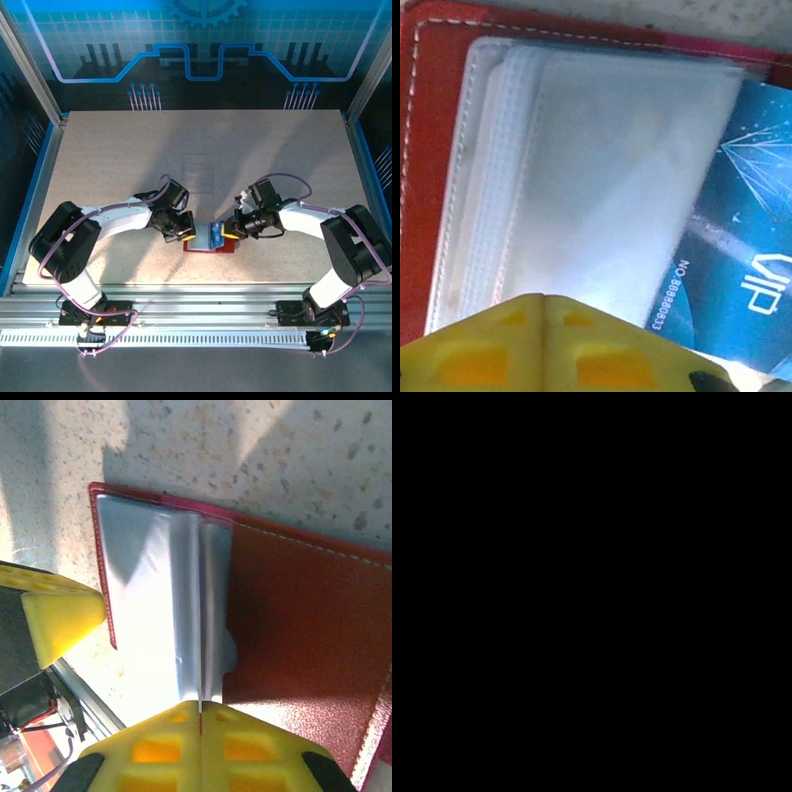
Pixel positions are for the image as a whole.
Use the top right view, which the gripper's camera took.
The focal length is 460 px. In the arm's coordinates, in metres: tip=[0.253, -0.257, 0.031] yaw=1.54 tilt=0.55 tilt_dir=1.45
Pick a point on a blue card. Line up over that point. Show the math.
Blue card: pixel (773, 211)
Going straight down, the gripper lands at: (521, 291)
Offset right in the image ≈ 0.071 m
Offset up in the image ≈ 0.001 m
Image right, in the arm's axes = (cos(yaw), sin(yaw)) = (cos(1.54), sin(1.54)) = (0.031, 1.000)
Image up, in the arm's axes = (-sin(yaw), cos(yaw)) = (-1.000, 0.031)
Move = offset right × image right + offset up × image up = 0.071 × (0.031, 1.000) + 0.001 × (-1.000, 0.031) = (0.001, 0.071) m
Target = tip + move = (0.253, -0.257) + (0.001, 0.071) = (0.254, -0.186) m
Length of the move = √(0.001² + 0.071²) = 0.071 m
Lined up already (within 0.02 m)? 0.071 ≥ 0.02, so no
